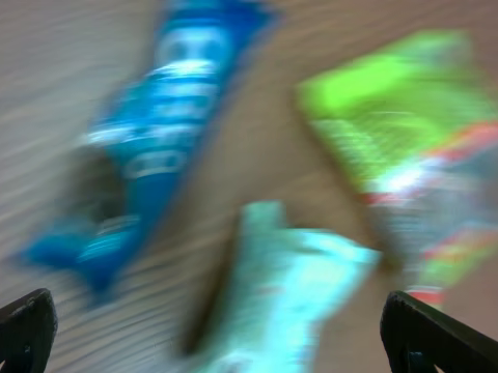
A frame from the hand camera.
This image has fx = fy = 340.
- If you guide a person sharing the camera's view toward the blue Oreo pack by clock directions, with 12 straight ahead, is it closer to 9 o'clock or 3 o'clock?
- 9 o'clock
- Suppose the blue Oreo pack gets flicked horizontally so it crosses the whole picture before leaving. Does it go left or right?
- Right
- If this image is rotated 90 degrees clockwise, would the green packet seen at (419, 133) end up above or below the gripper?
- Below
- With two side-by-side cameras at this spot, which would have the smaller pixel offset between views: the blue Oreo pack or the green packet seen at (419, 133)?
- The green packet
